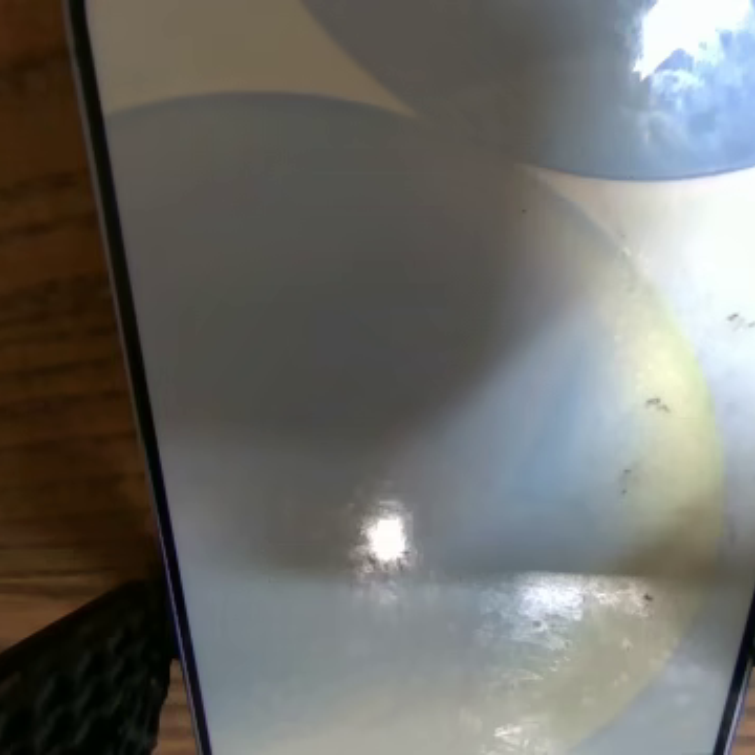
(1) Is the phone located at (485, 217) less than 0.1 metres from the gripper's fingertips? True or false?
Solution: True.
